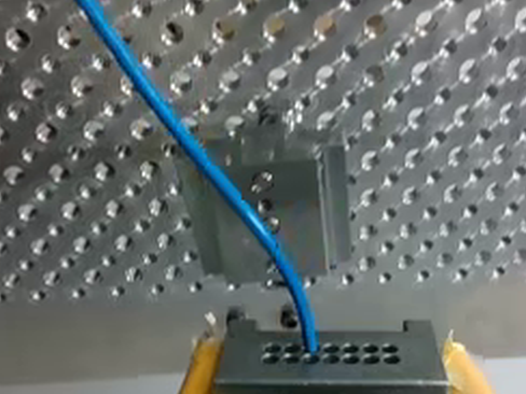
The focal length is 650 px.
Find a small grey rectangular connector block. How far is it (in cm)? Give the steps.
Position in the image: (361, 386)
Endpoints: (218, 373), (445, 373)
Size in the image = 445 − 218 = 227 px
Actual size ≈ 4.0 cm
Distance from the camera = focal length × actual size ÷ size in the image = 650 × 4.0 ÷ 227 = 11.5 cm
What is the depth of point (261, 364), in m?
0.118
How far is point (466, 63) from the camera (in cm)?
27.3
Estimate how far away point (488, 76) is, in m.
0.276
